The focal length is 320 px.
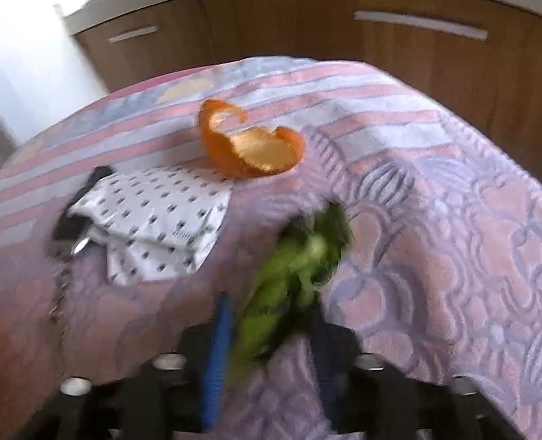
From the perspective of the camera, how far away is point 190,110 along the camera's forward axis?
0.225 meters

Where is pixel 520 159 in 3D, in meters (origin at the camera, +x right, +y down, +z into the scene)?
(0.316, -0.080, 0.301)

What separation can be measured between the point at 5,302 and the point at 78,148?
14.3 centimetres

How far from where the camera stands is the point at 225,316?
0.100 metres

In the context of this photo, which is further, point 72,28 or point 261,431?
point 72,28

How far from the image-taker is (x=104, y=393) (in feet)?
0.213

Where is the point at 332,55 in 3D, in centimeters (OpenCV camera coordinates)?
(7.5, -20.3, 34.7)

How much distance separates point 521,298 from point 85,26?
75.3 cm

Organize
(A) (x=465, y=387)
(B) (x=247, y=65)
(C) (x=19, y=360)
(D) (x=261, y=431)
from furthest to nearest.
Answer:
(B) (x=247, y=65) > (C) (x=19, y=360) > (D) (x=261, y=431) > (A) (x=465, y=387)

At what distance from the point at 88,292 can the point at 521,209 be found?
241 millimetres

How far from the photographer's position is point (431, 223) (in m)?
0.132

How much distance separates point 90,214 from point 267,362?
112 mm

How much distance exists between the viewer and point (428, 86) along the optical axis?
312 millimetres

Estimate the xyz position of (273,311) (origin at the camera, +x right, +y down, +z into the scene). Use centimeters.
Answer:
(0.1, 3.3, 11.1)

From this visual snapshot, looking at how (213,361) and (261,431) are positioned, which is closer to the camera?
(213,361)

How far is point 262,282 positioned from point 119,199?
0.089 meters

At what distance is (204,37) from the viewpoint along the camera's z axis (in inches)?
16.08

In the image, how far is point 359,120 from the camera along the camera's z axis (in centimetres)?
18.0

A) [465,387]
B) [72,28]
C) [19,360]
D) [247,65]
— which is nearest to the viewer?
[465,387]

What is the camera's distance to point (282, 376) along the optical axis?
0.111 metres

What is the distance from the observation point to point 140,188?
0.508 feet

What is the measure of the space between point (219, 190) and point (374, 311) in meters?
0.093

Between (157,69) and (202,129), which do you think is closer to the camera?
(202,129)
